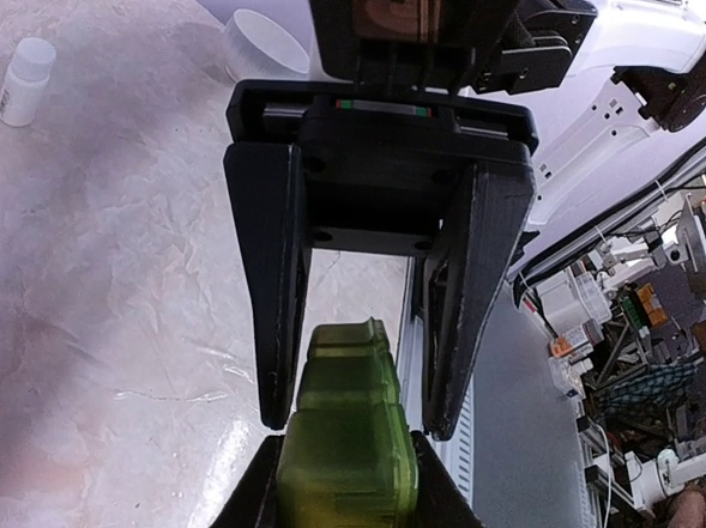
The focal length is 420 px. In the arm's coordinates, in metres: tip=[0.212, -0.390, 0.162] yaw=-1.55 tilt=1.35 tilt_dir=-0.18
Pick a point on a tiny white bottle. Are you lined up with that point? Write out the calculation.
Tiny white bottle: at (28, 76)
Going straight down, the gripper lands at: (142, 505)
Gap right in the image: about -0.173 m
Gap up in the image: about 0.191 m
Image right, in the arm's axes = (cos(yaw), sin(yaw)) = (cos(-1.55), sin(-1.55)) = (0.021, -1.000)
Image up, in the arm's axes = (-sin(yaw), cos(yaw)) = (1.000, 0.021)
Move = gap right * image right + gap up * image up = -0.173 * (0.021, -1.000) + 0.191 * (1.000, 0.021) = (0.187, 0.177) m
Target = tip + move = (0.212, -0.390) + (0.187, 0.177) = (0.399, -0.213) m
Distance to move = sqrt(0.187^2 + 0.177^2) = 0.257 m
Lined up (within 0.02 m)? 0.257 >= 0.02, so no
